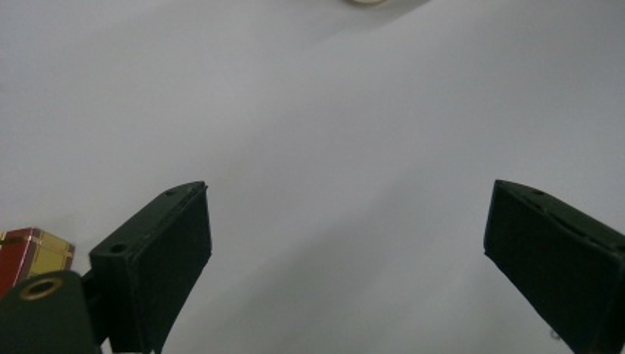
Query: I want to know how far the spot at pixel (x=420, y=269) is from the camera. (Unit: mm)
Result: 134 mm
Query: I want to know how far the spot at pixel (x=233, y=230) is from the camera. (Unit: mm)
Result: 148 mm
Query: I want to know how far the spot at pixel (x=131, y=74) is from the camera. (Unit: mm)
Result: 206 mm
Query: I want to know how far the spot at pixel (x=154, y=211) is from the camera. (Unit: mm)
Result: 77 mm
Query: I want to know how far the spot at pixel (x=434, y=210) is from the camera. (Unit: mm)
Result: 147 mm
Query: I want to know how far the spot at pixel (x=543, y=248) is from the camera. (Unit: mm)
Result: 75 mm
